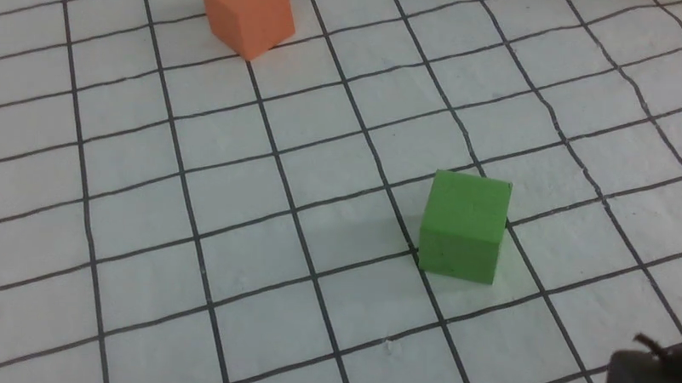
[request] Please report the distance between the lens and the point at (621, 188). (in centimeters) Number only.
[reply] 37.4
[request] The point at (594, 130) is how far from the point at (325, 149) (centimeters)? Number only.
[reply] 14.0
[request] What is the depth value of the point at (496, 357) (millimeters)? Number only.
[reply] 323
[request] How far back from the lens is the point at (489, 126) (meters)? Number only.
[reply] 0.403
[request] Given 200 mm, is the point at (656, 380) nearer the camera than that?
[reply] yep
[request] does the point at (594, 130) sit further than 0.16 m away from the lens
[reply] yep
